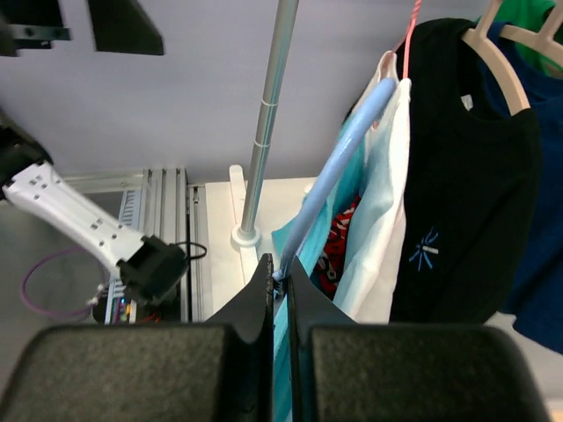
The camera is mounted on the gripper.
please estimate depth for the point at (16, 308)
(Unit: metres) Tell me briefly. Relative to the camera, the point at (16, 308) sits at a depth of 0.548 metres.
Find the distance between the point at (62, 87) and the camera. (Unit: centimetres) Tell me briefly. Looking through the camera, the point at (62, 87) is about 58.5 centimetres away.
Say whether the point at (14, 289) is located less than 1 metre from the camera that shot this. Yes
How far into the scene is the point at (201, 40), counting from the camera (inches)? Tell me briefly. Along the camera's viewing axis, the point at (201, 40) is 22.1 inches out.
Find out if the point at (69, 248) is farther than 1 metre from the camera No
